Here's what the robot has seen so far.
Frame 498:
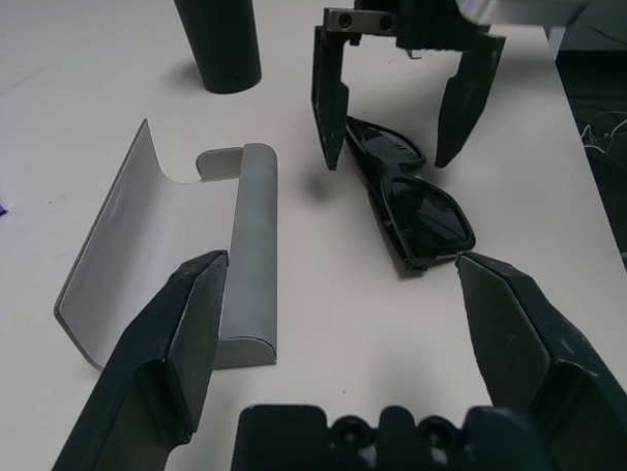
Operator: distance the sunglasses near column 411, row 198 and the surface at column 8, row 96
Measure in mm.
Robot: 474 mm
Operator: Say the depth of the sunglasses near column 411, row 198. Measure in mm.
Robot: 239 mm
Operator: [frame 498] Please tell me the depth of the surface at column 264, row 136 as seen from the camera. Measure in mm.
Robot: 334 mm
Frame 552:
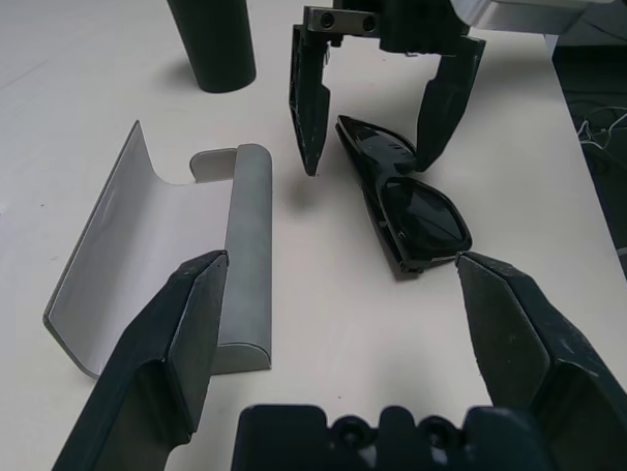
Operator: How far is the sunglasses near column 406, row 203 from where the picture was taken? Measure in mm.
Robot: 231 mm
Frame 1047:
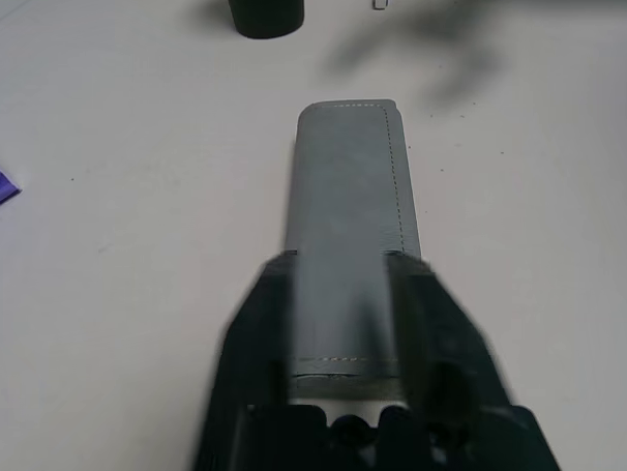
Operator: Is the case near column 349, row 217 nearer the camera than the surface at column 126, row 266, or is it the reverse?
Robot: the case near column 349, row 217
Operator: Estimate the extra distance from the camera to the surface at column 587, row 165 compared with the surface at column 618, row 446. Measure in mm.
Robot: 80 mm
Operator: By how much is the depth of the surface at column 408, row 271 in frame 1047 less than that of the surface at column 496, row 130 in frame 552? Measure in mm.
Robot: 186 mm
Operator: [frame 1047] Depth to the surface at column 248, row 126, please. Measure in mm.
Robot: 261 mm
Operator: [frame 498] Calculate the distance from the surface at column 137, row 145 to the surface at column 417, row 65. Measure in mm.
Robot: 280 mm
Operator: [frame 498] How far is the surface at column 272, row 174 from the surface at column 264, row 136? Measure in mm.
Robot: 90 mm
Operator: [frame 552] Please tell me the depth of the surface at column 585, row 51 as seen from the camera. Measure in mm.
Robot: 1863 mm
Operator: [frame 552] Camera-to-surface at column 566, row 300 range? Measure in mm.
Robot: 189 mm
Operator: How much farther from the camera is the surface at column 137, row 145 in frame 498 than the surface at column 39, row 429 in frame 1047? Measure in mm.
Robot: 96 mm
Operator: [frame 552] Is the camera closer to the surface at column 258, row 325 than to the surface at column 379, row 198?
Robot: yep
